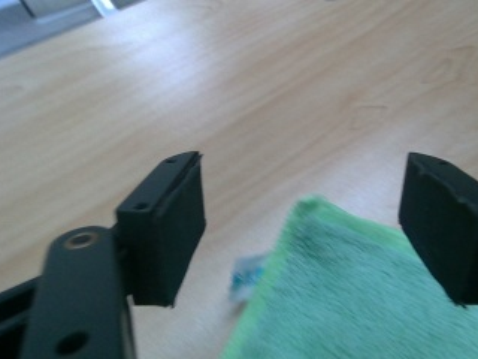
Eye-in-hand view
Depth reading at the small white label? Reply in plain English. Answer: The small white label is at a depth of 16.2 cm.
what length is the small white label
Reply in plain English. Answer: End to end, the small white label spans about 2.4 cm.
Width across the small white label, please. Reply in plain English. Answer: The width of the small white label is 1.3 cm.
